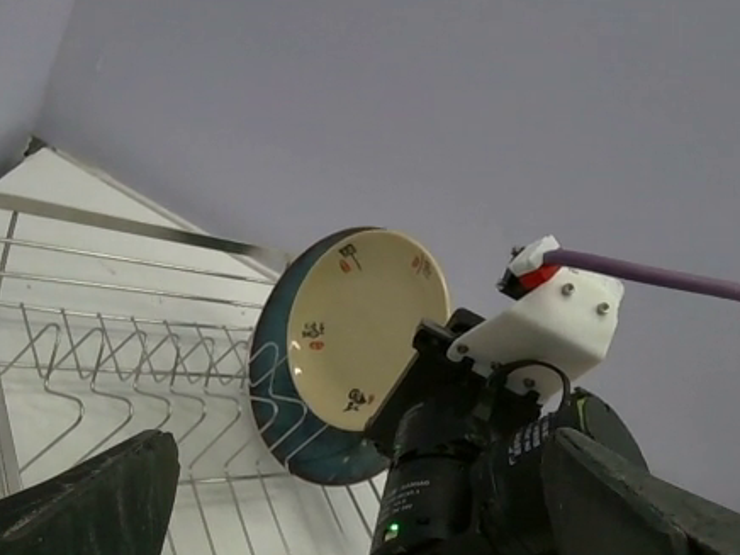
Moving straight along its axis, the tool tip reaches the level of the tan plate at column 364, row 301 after 29 centimeters.
